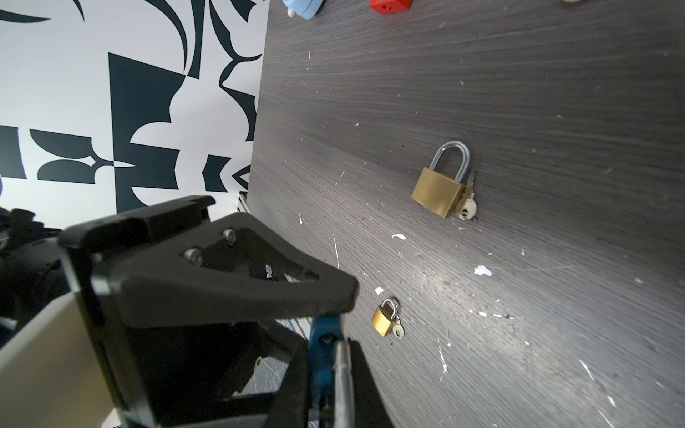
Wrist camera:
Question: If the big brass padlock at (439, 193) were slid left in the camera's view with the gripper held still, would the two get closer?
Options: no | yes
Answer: yes

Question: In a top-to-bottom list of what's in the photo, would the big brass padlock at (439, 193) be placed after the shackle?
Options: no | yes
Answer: no

